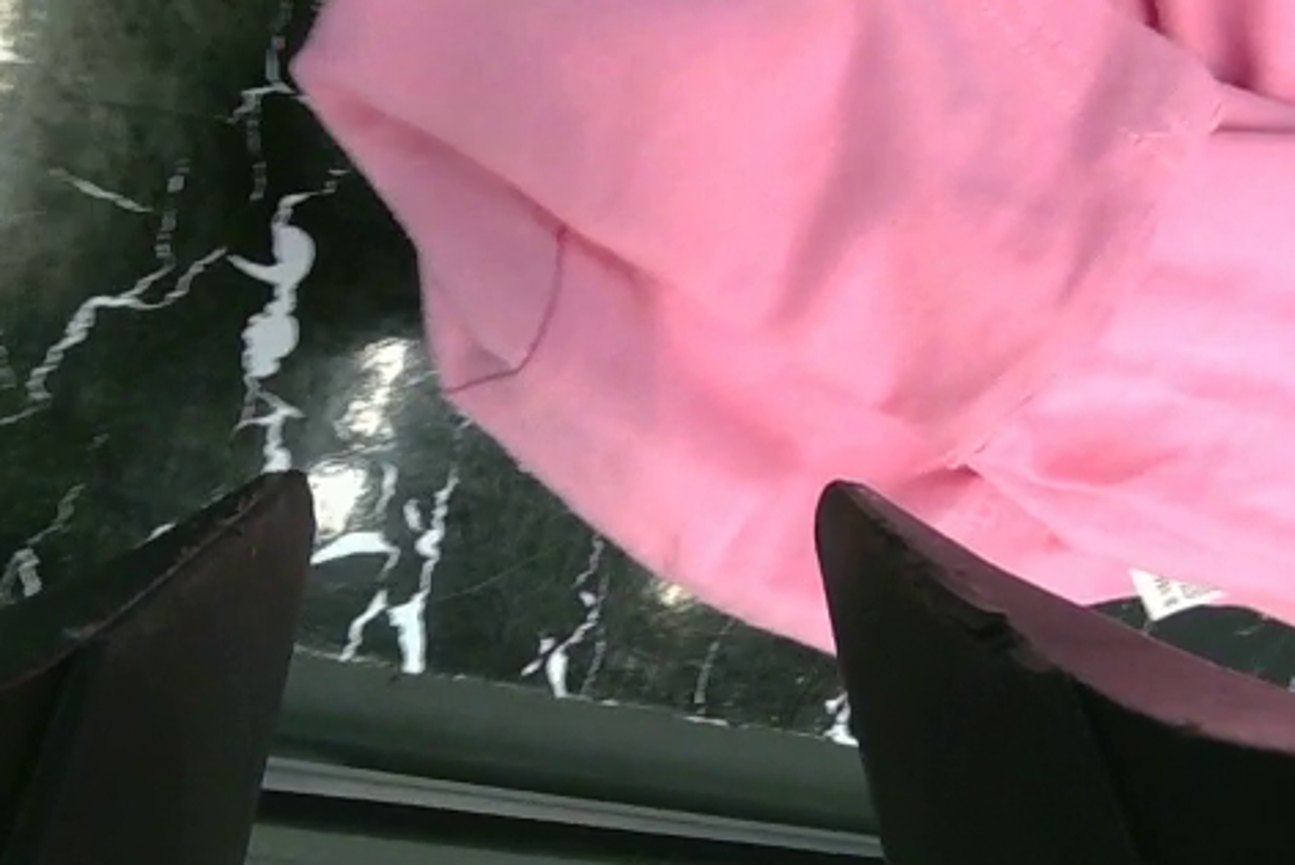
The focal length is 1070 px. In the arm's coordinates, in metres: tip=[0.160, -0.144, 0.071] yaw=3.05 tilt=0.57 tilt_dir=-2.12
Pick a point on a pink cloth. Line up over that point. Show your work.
Pink cloth: pixel (961, 149)
Going straight down, the gripper lands at: (498, 396)
Gap right in the picture: about 0.081 m
Gap up in the picture: about 0.043 m
Picture right, in the arm's axes = (cos(yaw), sin(yaw)) = (cos(3.05), sin(3.05)) = (-0.996, 0.091)
Picture up, in the arm's axes = (-sin(yaw), cos(yaw)) = (-0.091, -0.996)
Move = gap right * picture right + gap up * picture up = 0.081 * (-0.996, 0.091) + 0.043 * (-0.091, -0.996) = (-0.085, -0.035) m
Goal = tip + move = (0.160, -0.144) + (-0.085, -0.035) = (0.075, -0.179) m
Distance to move = sqrt((-0.085)^2 + (-0.035)^2) = 0.092 m
Lined up before the move (within 0.02 m)? 0.092 >= 0.02, so no
